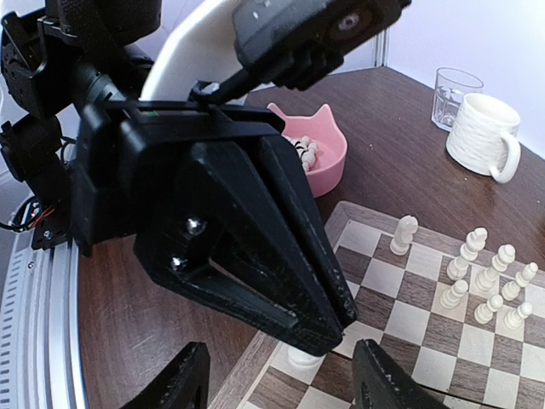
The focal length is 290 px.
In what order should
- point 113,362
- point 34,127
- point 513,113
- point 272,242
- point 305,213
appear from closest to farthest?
point 272,242 → point 305,213 → point 113,362 → point 34,127 → point 513,113

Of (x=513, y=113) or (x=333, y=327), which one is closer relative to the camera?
(x=333, y=327)

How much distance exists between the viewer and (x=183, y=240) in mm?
94

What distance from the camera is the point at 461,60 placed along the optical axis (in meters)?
0.47

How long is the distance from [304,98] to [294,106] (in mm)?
41

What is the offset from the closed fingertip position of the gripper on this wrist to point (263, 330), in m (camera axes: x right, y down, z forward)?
(-0.006, -0.009, 0.004)

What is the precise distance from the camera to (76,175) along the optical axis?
0.264ft

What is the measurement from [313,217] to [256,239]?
0.03m

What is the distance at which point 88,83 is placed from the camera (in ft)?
0.39

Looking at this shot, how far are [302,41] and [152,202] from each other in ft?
0.22

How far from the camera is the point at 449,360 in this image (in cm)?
16.0

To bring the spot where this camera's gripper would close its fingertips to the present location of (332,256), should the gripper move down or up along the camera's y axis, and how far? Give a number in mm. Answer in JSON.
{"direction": "up", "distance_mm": 35}

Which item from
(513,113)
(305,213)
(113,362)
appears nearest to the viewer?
(305,213)

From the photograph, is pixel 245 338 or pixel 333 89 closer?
pixel 245 338

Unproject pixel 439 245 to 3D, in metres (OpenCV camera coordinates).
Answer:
(0.149, 0.040, 0.234)

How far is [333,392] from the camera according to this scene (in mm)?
158

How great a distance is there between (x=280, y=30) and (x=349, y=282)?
0.20 m

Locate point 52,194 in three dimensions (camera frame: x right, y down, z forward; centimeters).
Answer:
(-31.6, -1.1, 32.2)

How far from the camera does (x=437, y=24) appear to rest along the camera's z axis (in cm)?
48.4

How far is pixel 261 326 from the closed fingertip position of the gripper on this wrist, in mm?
13

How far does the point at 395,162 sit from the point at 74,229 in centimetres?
36.5

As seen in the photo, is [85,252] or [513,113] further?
[513,113]

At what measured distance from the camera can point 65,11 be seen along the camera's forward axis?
0.08m

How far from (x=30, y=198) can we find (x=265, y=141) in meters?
0.47

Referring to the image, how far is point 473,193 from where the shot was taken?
31.1cm

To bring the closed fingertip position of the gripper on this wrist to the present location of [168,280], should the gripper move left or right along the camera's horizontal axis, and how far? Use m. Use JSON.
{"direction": "left", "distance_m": 0.044}

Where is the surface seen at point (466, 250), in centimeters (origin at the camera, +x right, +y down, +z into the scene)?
(14.5, 3.7, 18.7)
